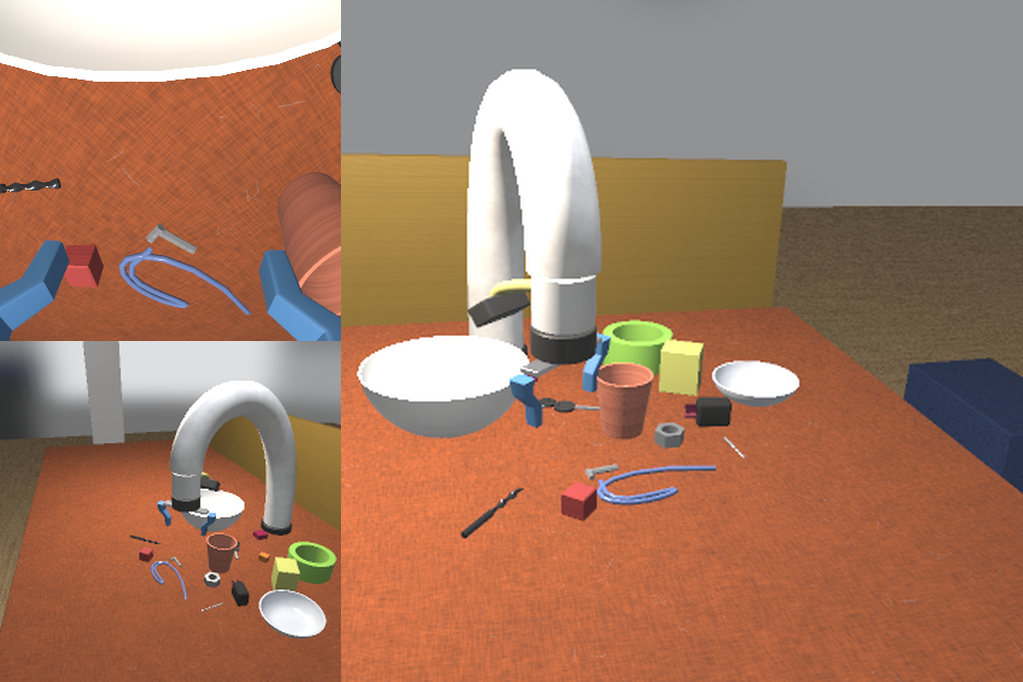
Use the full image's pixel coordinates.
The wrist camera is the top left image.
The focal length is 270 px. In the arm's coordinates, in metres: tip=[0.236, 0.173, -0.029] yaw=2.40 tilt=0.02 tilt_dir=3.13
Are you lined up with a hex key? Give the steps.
Hex key: at (170, 238)
Spot straight below the gripper: (169, 179)
Gap right in the image ≈ 0.001 m
Gap up in the image ≈ -0.045 m
Image right, in the arm's axes = (cos(yaw), sin(yaw)) = (cos(2.40), sin(2.40)) = (-0.737, 0.675)
Image up, in the arm's axes = (-sin(yaw), cos(yaw)) = (-0.675, -0.737)
Move = gap right · image right + gap up · image up = 0.001 · (-0.737, 0.675) + (-0.045) · (-0.675, -0.737) = (0.030, 0.034) m
Goal = tip + move = (0.236, 0.173) + (0.030, 0.034) = (0.266, 0.207) m
Length of the move = √(0.030² + 0.034²) = 0.045 m
Lined up (within 0.02 m)? 0.045 ≥ 0.02, so no
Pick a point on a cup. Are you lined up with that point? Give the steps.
Cup: at (330, 229)
Spot straight below the gripper: (169, 179)
Gap right in the image ≈ 0.081 m
Gap up in the image ≈ 0.012 m (as if seen from straight overhead; perspective puts the point's pixel below the landing spot)
Image right, in the arm's axes = (cos(yaw), sin(yaw)) = (cos(2.40), sin(2.40)) = (-0.737, 0.675)
Image up, in the arm's axes = (-sin(yaw), cos(yaw)) = (-0.675, -0.737)
Move = gap right · image right + gap up · image up = 0.081 · (-0.737, 0.675) + 0.012 · (-0.675, -0.737) = (-0.068, 0.046) m
Goal = tip + move = (0.236, 0.173) + (-0.068, 0.046) = (0.168, 0.219) m
Length of the move = √((-0.068)² + 0.046²) = 0.082 m
Lined up (within 0.02 m)? 0.082 ≥ 0.02, so no
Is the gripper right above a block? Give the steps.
Block: at (83, 266)
Spot straight below the gripper: (169, 179)
Gap right in the image ≈ -0.064 m
Gap up in the image ≈ -0.060 m
Image right, in the arm's axes = (cos(yaw), sin(yaw)) = (cos(2.40), sin(2.40)) = (-0.737, 0.675)
Image up, in the arm's axes = (-sin(yaw), cos(yaw)) = (-0.675, -0.737)
Move = gap right · image right + gap up · image up = -0.064 · (-0.737, 0.675) + (-0.060) · (-0.675, -0.737) = (0.088, 0.001) m
Goal = tip + move = (0.236, 0.173) + (0.088, 0.001) = (0.324, 0.174) m
Length of the move = √(0.088² + 0.001²) = 0.088 m
Lined up (within 0.02 m)? 0.088 ≥ 0.02, so no
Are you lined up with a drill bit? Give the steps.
Drill bit: at (13, 187)
Spot straight below the gripper: (169, 179)
Gap right in the image ≈ -0.116 m
Gap up in the image ≈ -0.003 m
Image right, in the arm's axes = (cos(yaw), sin(yaw)) = (cos(2.40), sin(2.40)) = (-0.737, 0.675)
Image up, in the arm's axes = (-sin(yaw), cos(yaw)) = (-0.675, -0.737)
Move = gap right · image right + gap up · image up = -0.116 · (-0.737, 0.675) + (-0.003) · (-0.675, -0.737) = (0.088, -0.076) m
Goal = tip + move = (0.236, 0.173) + (0.088, -0.076) = (0.324, 0.097) m
Length of the move = √(0.088² + (-0.076)²) = 0.116 m
Lined up (within 0.02 m)? 0.116 ≥ 0.02, so no
